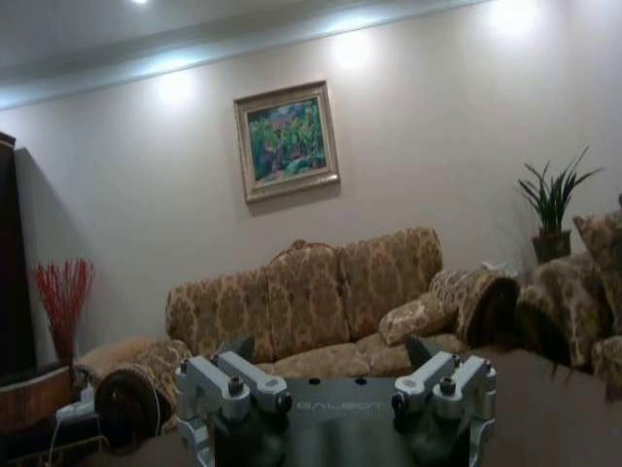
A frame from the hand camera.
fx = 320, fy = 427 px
(1) Note to self: check how much farther the painting located at <287, 138> is from the camera than the sofa located at <321, 302>.
Solution: 0.40 m
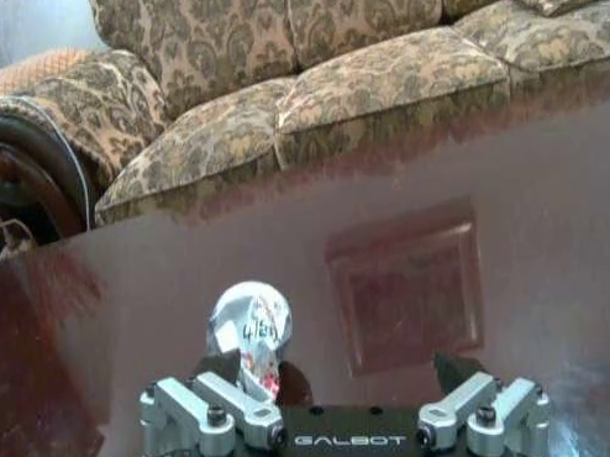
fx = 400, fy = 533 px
(2) Note to self: check how much farther the surface at <429, 80> is from the camera than the surface at <346, 373>.
Solution: 0.65 m
